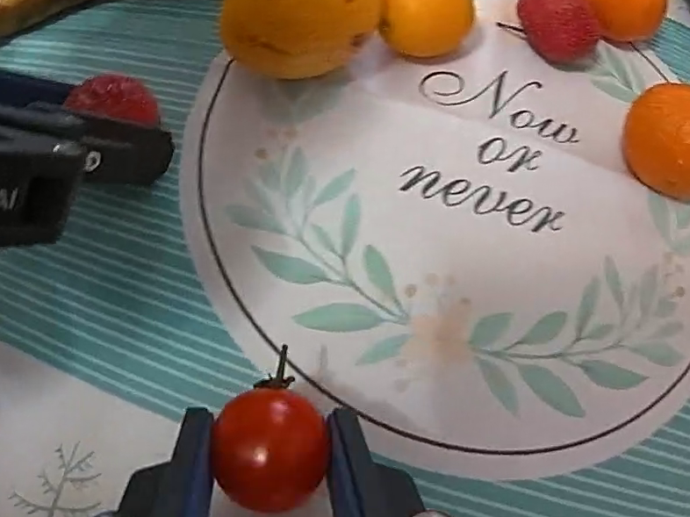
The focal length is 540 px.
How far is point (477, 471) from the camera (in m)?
0.128
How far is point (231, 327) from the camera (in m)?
0.150
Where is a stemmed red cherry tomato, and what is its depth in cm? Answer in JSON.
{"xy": [269, 449], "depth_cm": 10.6}
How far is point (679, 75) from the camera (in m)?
0.165
